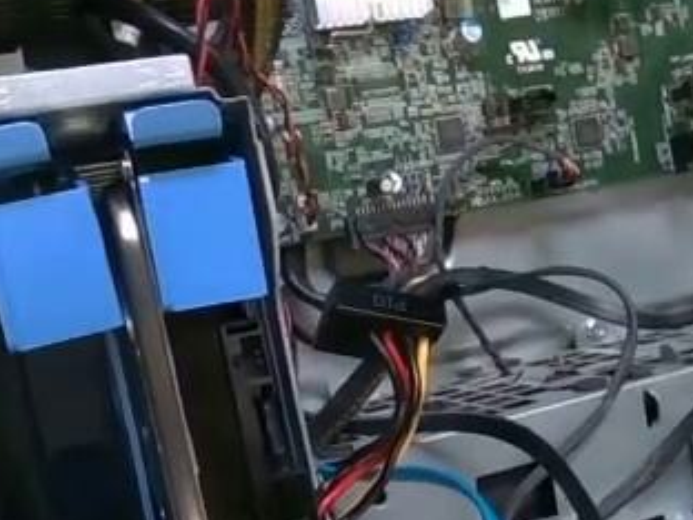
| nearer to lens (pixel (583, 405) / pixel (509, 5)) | Pixel (583, 405) |
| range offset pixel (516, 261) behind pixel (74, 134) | 18.8 cm |
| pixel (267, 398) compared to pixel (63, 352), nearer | Pixel (267, 398) |
